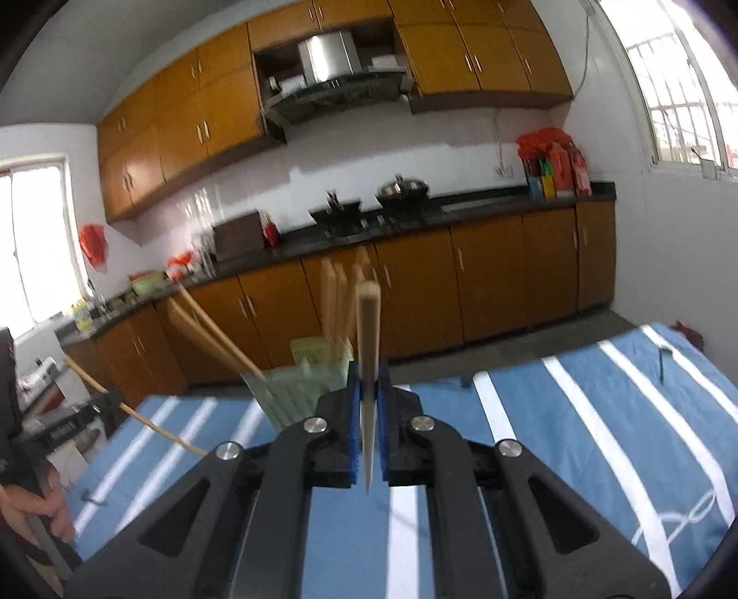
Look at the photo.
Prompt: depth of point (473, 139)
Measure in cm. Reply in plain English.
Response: The distance between the lens and point (473, 139) is 166.0cm.

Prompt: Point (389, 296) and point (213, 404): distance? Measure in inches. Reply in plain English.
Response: Measured in 3D, the distance from point (389, 296) to point (213, 404) is 42.9in.

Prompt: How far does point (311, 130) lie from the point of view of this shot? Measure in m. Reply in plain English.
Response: Point (311, 130) is at a depth of 1.691m.

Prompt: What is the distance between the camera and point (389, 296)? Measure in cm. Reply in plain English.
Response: In camera coordinates, point (389, 296) has a depth of 147.3cm.

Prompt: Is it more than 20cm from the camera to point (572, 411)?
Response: Yes.

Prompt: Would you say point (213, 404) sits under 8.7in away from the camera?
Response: No.

